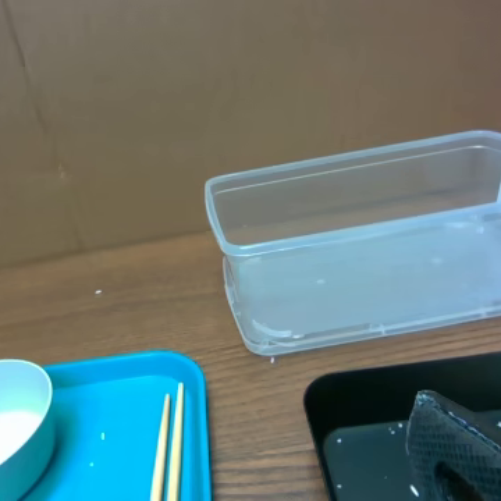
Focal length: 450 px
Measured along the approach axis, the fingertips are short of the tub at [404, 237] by 24.2 centimetres.
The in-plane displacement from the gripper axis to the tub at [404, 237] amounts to 15.9 centimetres to the right and 6.2 centimetres down.
